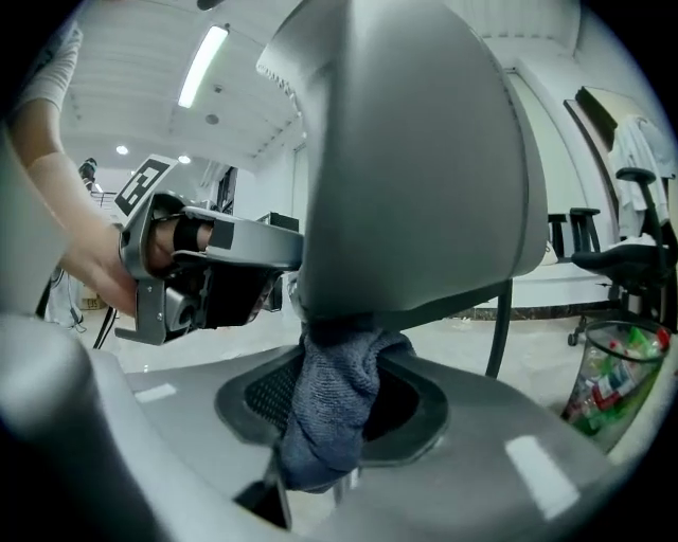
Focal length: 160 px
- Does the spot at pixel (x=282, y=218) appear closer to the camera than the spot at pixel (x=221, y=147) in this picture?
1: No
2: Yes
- 2
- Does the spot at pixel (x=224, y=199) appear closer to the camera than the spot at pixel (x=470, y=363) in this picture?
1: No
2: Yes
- 1
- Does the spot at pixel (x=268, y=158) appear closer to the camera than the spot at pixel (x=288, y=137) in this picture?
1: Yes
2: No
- 2
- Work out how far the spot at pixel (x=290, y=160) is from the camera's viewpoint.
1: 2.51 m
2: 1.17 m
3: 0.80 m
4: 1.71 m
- 1
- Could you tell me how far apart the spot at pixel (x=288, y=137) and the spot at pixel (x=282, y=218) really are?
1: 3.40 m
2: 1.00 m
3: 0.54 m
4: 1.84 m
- 4
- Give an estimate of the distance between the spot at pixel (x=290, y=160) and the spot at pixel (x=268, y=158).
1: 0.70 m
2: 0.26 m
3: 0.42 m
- 1
